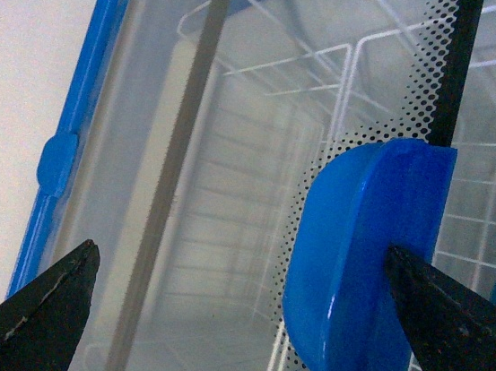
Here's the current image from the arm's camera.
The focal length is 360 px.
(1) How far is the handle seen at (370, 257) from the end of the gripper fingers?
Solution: It's 0.035 m.
